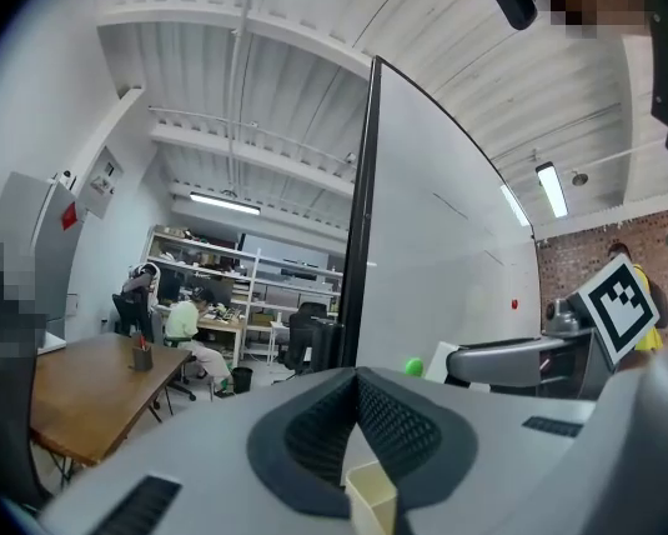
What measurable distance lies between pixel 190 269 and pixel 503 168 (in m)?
5.456

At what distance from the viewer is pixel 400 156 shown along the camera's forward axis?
277mm

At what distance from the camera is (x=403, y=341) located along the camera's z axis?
22.0cm

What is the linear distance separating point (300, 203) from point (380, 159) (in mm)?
3912

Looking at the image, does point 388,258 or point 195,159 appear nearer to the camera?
point 388,258

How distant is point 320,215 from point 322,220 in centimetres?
27.1

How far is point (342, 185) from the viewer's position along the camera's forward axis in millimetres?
2896

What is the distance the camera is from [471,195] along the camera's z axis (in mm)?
381

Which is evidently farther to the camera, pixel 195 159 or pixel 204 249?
pixel 204 249

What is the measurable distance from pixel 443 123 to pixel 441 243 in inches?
16.25

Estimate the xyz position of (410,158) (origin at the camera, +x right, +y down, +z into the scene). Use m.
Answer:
(0.130, -0.196, 0.290)

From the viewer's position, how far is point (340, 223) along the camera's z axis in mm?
4641

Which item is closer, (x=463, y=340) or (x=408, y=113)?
(x=463, y=340)

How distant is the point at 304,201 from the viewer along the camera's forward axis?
3811 millimetres

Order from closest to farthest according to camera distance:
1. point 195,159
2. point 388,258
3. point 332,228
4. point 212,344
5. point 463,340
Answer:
point 388,258 < point 463,340 < point 195,159 < point 212,344 < point 332,228

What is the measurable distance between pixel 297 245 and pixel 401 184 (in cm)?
471.0

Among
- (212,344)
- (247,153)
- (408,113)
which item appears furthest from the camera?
(212,344)

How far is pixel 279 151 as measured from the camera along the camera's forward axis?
247.7cm

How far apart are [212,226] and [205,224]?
192mm

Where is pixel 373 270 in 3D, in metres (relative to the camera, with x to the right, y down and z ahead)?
(0.047, 0.004, 0.218)

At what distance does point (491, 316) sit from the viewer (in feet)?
1.120

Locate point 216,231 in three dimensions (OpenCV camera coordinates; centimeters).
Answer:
(-309.2, -93.4, 460.0)

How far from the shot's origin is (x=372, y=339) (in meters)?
0.202
